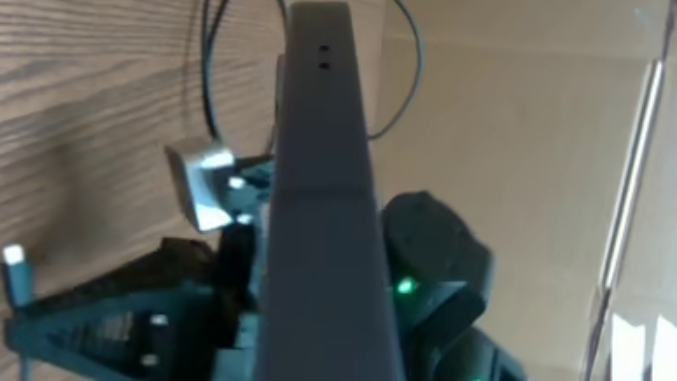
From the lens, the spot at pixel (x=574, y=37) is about 0.92 m away.
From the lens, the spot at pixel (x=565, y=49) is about 0.93 m away.
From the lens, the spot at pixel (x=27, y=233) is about 0.30 m away.
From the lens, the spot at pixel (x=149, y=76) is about 0.38 m away.
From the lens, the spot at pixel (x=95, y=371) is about 0.27 m away.
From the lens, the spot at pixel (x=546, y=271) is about 0.99 m away.
